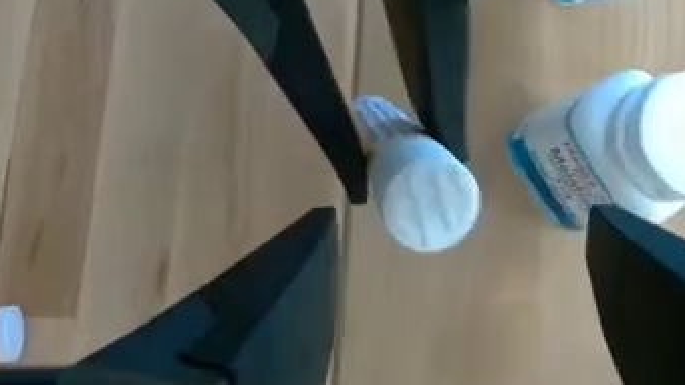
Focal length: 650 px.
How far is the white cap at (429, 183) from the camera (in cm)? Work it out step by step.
True size ≈ 1.5 cm
Endpoints: (386, 226), (455, 158)
Size in the image = sqrt((455 - 386)^2 + (226 - 158)^2) = 97 px
Distance = focal length * true size / size in the image = 650 * 1.5 / 97 = 10.1 cm
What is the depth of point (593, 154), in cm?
21.9
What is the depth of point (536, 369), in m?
0.258
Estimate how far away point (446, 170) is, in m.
0.103
